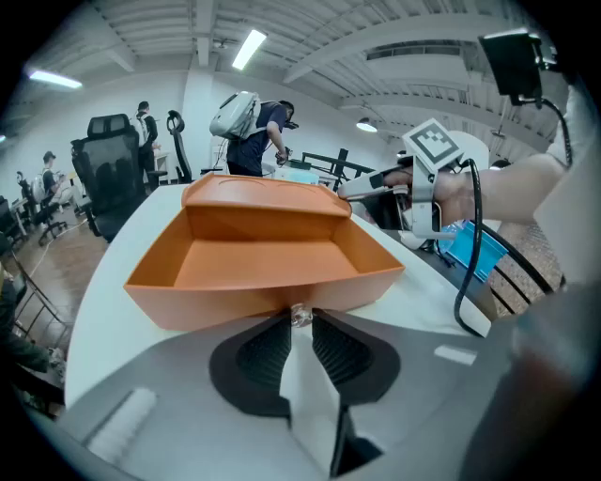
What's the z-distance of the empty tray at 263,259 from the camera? ~0.208 m.
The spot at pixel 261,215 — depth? ~0.213 m.
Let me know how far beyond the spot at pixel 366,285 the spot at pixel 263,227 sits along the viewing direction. ~0.086 m.
